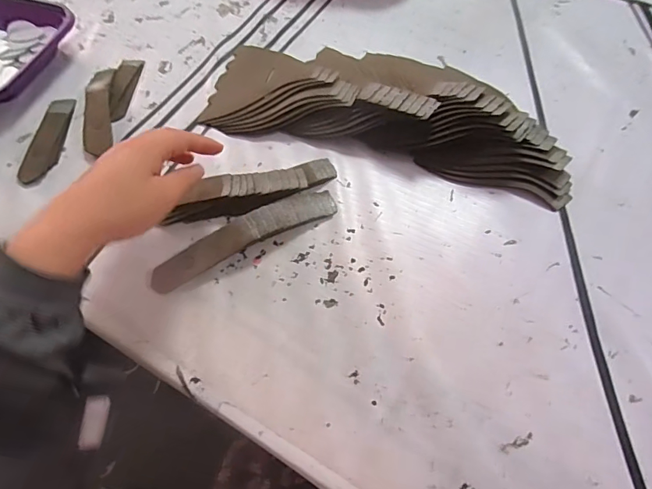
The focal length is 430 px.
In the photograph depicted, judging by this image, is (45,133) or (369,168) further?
(45,133)

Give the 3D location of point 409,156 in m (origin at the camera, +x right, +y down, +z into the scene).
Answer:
(0.090, -0.095, 0.466)

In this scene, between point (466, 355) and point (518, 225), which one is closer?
point (466, 355)

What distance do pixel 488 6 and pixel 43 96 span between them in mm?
603

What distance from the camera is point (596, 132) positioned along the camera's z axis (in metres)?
0.476

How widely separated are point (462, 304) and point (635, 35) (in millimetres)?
449

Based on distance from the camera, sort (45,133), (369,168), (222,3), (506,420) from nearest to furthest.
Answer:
1. (506,420)
2. (369,168)
3. (45,133)
4. (222,3)

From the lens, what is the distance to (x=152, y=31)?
24.29 inches

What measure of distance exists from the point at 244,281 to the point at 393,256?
144mm

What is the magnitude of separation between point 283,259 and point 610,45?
492mm

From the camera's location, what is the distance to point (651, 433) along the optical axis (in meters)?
0.333

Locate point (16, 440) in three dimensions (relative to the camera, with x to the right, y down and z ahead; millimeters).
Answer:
(-201, 128, 282)

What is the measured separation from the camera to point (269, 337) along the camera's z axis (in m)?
0.384

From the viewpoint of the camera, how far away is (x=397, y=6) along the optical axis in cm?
61.1

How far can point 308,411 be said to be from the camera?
354mm

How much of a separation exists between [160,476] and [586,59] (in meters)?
1.187

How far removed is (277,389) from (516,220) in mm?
276

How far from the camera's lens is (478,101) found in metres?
0.428

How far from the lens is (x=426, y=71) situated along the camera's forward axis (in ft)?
1.702

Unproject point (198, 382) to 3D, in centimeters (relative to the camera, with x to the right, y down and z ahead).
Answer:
(-10.8, 11.7, 36.7)

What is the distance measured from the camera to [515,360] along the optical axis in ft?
1.189

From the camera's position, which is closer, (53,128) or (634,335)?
(634,335)

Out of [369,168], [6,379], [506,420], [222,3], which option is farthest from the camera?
[222,3]
